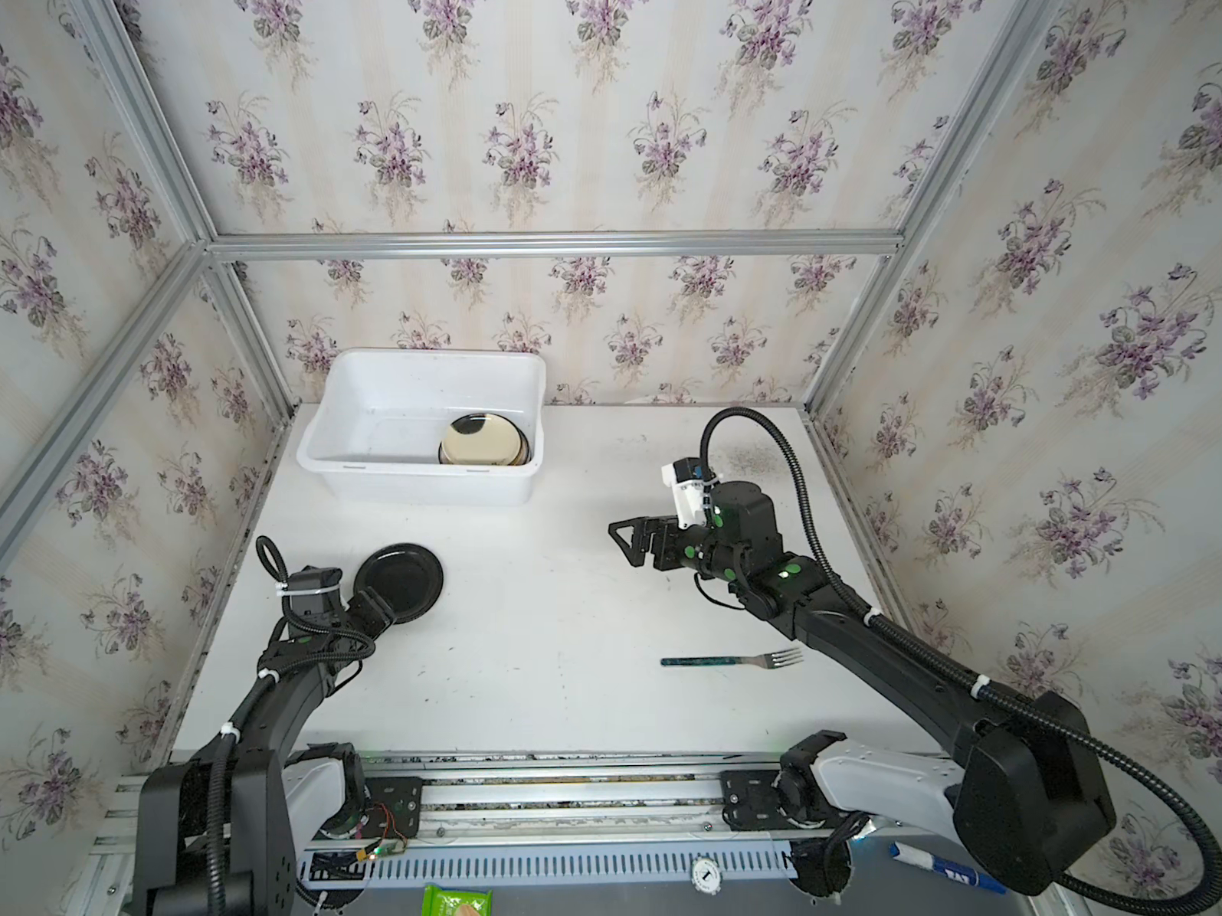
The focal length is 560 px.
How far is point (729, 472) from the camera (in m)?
1.134
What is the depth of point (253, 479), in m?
1.149
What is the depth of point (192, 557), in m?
0.948
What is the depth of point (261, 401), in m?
1.192
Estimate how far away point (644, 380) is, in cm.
125.4
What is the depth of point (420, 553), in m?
0.956
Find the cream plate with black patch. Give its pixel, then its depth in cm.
(474, 440), 110.3 cm
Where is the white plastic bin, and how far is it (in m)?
(372, 434), 1.190 m
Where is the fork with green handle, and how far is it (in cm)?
(781, 657), 87.2 cm
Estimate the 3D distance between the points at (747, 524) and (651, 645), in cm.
35.7
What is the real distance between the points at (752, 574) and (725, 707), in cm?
32.2
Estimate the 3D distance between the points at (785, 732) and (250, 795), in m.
0.712
